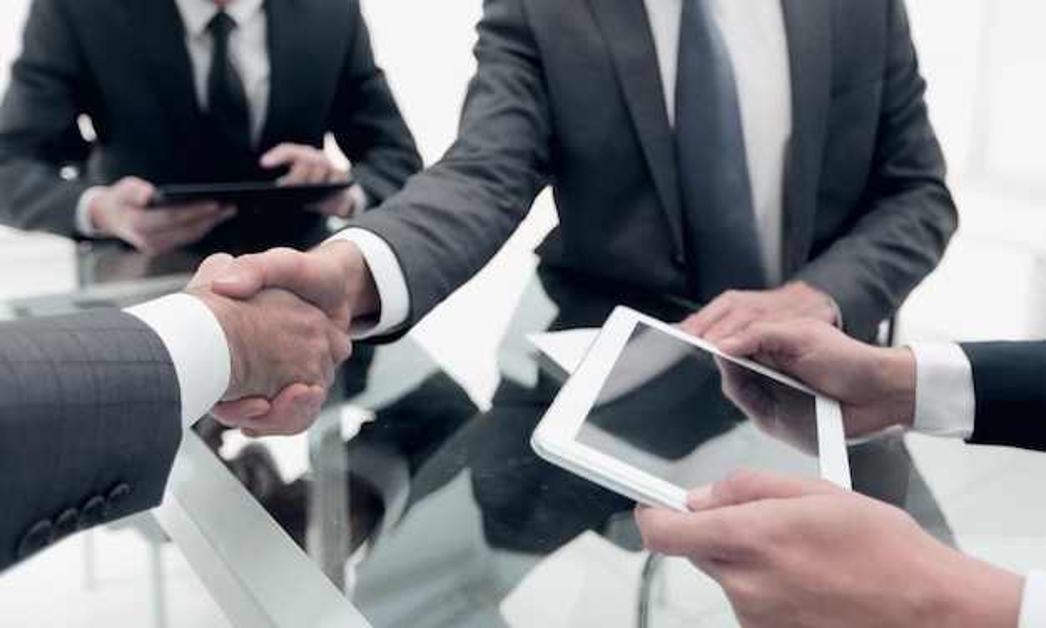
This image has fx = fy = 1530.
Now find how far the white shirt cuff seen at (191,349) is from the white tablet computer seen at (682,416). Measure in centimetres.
approximately 36.1 cm

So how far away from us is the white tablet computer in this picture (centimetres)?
approximately 107.7 cm

